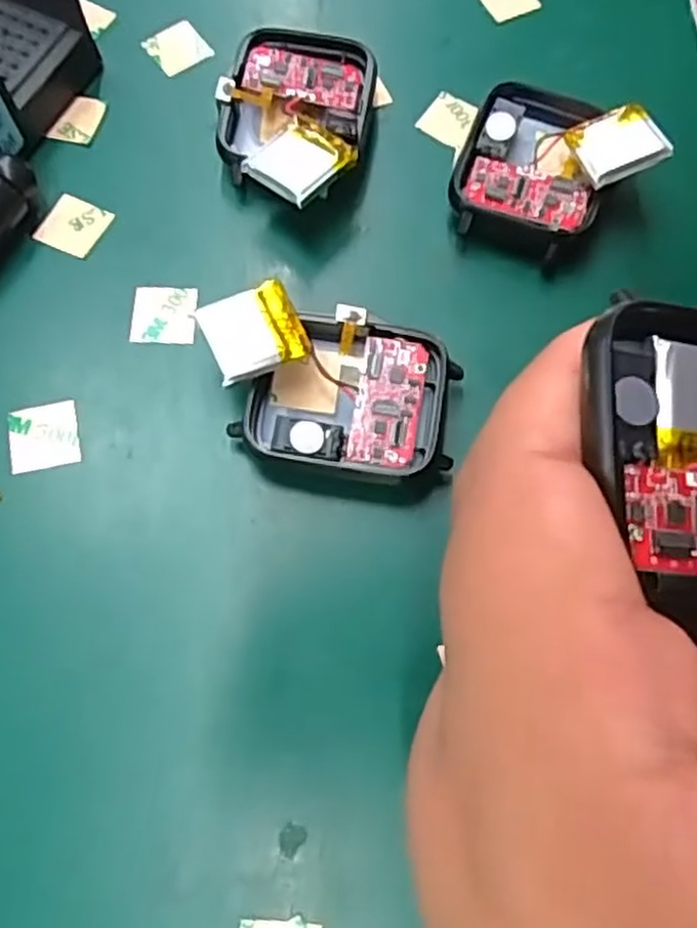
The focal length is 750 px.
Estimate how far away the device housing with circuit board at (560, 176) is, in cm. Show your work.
Endpoints: (497, 85), (665, 159)
Physical span ~ 4.6 cm
Span in the image = sqrt((665 - 497)**2 + (159 - 85)**2) = 184 px
Distance = focal length * physical span / span in the image = 750 * 4.6 / 184 = 18.7 cm
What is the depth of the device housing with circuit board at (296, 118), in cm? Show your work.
Endpoints: (298, 30), (298, 209)
Physical span ~ 4.6 cm
Span in the image = 209 - 30 = 179 px
Distance = focal length * physical span / span in the image = 750 * 4.6 / 179 = 19.3 cm
